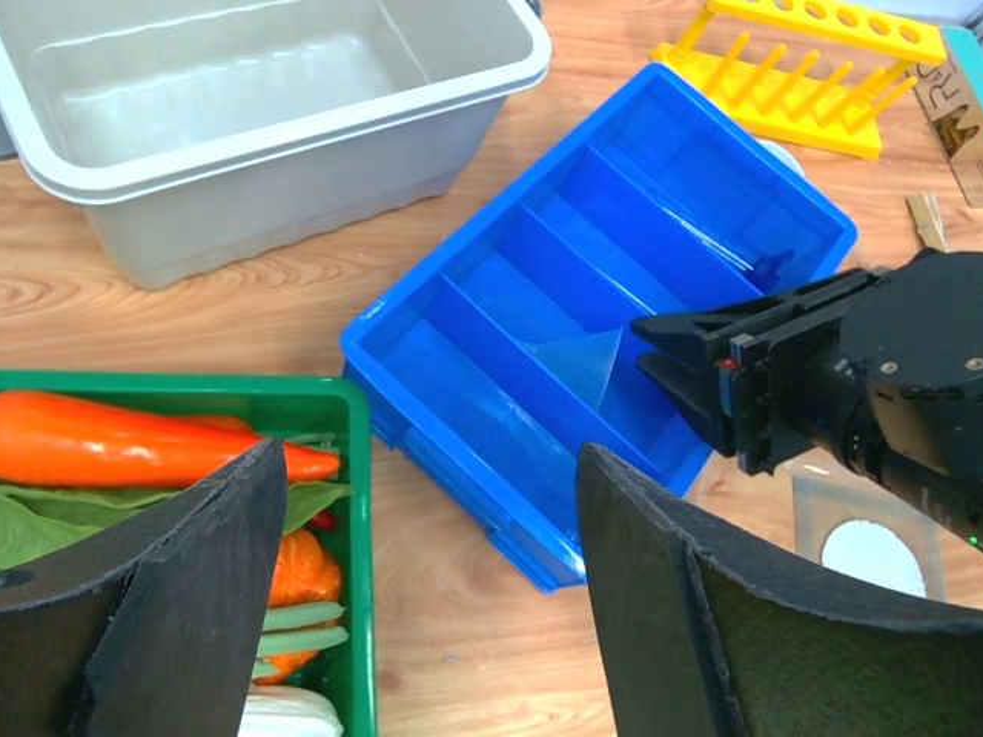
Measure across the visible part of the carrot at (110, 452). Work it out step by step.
Physical span ≈ 3.9 cm
Endpoints: (104, 485), (119, 407)
Apparent span = √((119 − 104)² + (485 − 407)²) = 79 px
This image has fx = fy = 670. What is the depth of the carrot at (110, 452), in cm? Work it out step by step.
Depth = focal length × physical span ÷ apparent span = 670 × 3.9 ÷ 79 = 33.1 cm
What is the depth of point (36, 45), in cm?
41.9
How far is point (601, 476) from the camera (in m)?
0.127
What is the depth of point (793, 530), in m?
0.472
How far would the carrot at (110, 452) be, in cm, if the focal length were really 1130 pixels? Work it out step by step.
Depth = focal length × physical span ÷ apparent span = 1130 × 3.9 ÷ 79 = 55.8 cm
